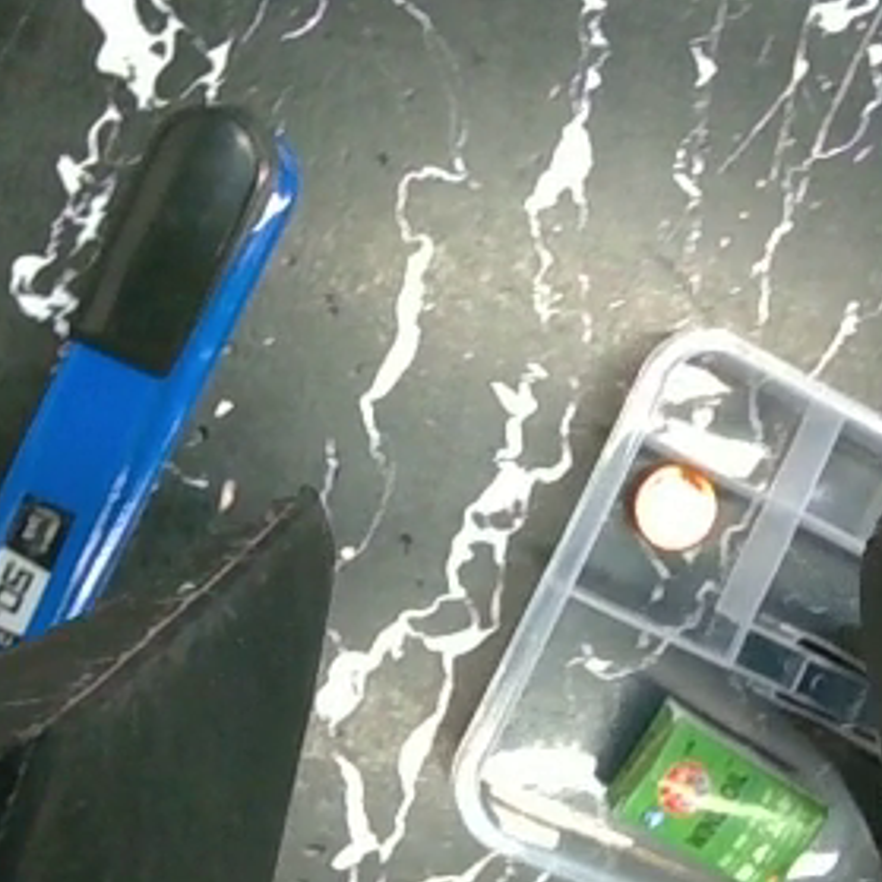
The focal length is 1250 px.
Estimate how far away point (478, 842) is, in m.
0.362
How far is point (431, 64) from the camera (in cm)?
35.5
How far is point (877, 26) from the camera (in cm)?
38.8
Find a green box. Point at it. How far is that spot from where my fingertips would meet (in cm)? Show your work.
Where the fingertips would meet: at (588, 536), depth ≈ 14.9 cm
Green box: at (693, 788), depth ≈ 35.1 cm
Forward = object depth − fingertip depth = 35.1 − 14.9 = 20.2 cm
Right of the fingertips ≈ 2.7 cm
Down from the fingertips ≈ 9.7 cm
Total distance = √(forward² + right² + down²) = √(20.2² + 2.7² + 9.7²) = 22.6 cm
